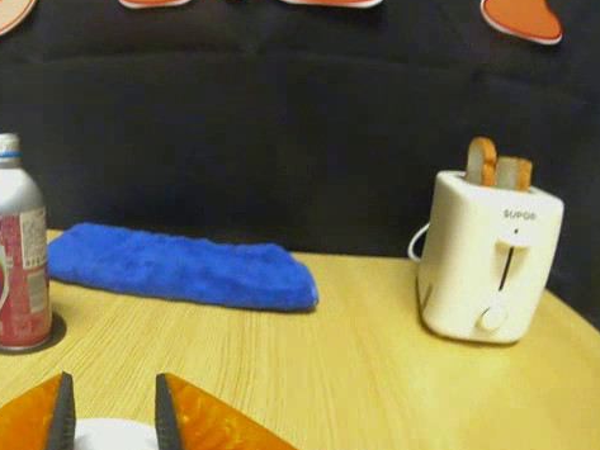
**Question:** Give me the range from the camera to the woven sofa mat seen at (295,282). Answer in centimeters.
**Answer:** I can't spot any woven sofa mat.

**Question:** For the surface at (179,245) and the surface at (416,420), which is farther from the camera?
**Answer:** the surface at (179,245)

